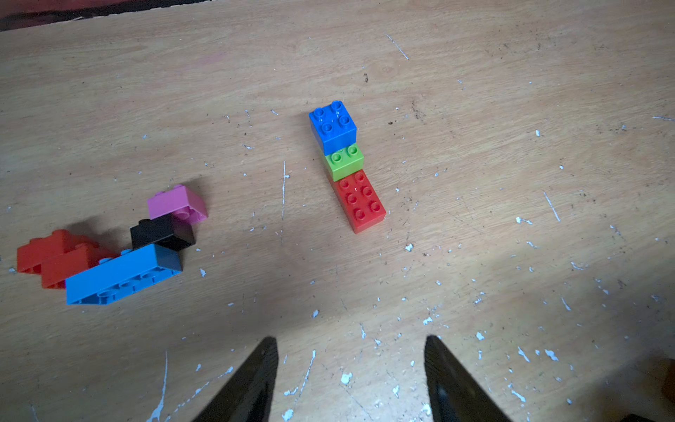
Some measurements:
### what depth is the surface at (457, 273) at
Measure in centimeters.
22.0 centimeters

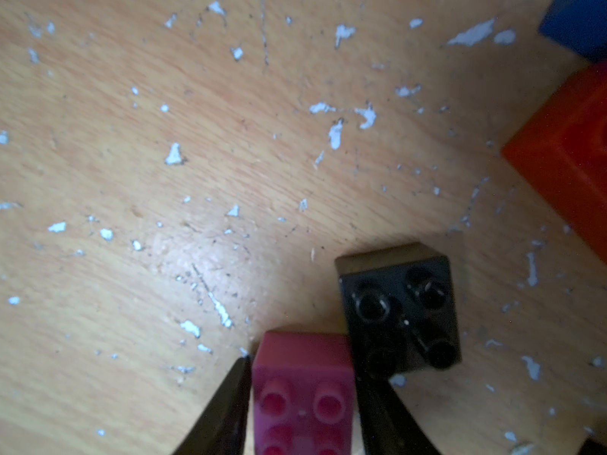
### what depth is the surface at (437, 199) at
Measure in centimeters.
9.0 centimeters

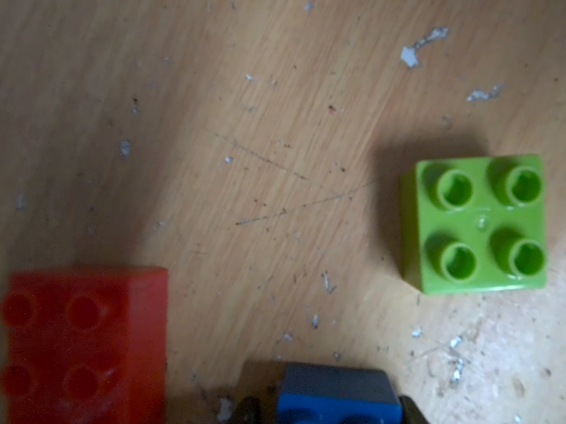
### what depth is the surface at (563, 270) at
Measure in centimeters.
8.4 centimeters

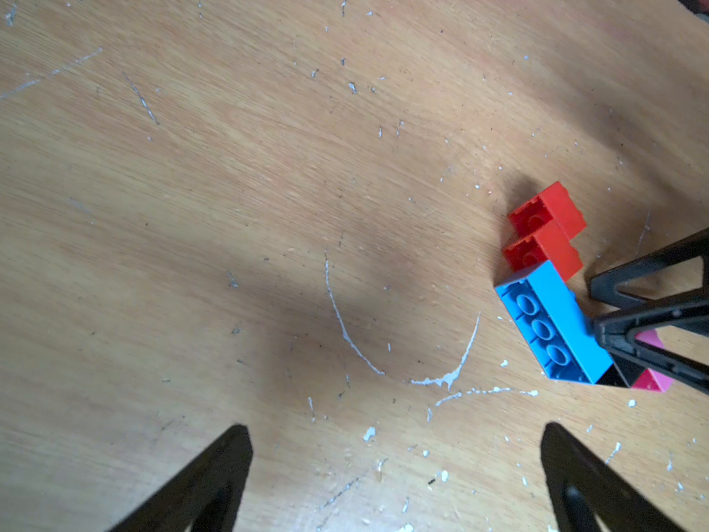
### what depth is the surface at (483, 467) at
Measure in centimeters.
15.8 centimeters

